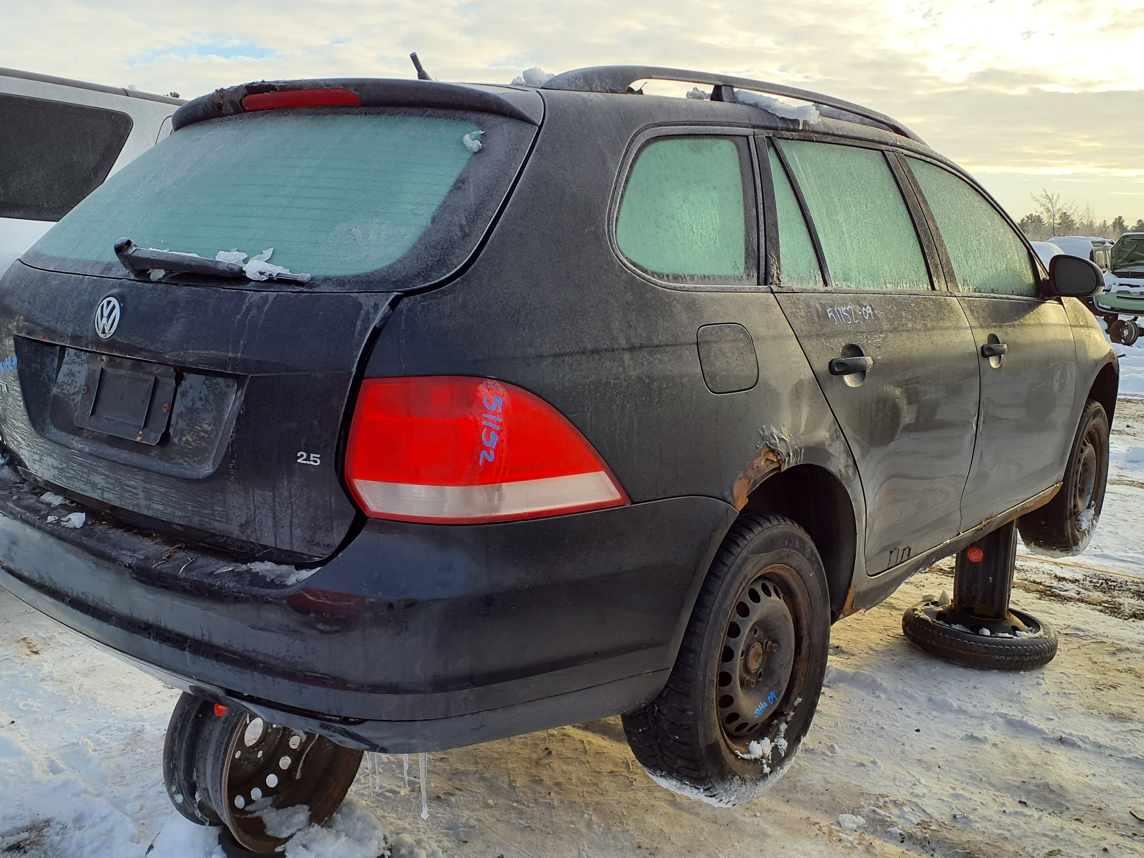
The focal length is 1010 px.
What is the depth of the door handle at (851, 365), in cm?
230.8
